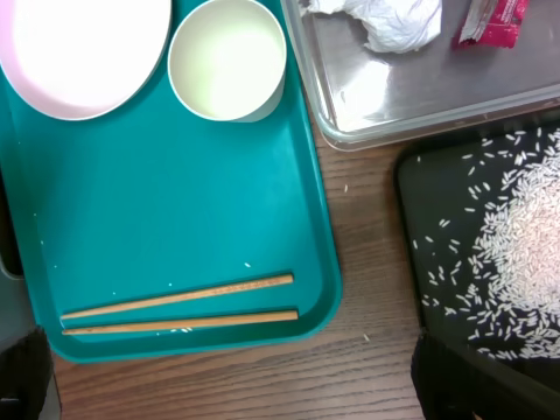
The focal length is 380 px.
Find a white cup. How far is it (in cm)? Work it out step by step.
Location: (229, 50)
Endpoints: (168, 61), (285, 61)
Span in pixels = 285 - 168 = 117 px
Real span ≈ 7.5 cm
Depth = focal length · real span / span in pixels = 380 · 7.5 / 117 = 24.4 cm
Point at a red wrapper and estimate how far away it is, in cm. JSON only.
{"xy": [491, 28], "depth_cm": 22.9}
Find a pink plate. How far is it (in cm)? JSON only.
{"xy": [78, 47], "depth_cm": 35.5}
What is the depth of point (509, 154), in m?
0.27
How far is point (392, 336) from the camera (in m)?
0.31
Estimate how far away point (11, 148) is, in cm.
38.4
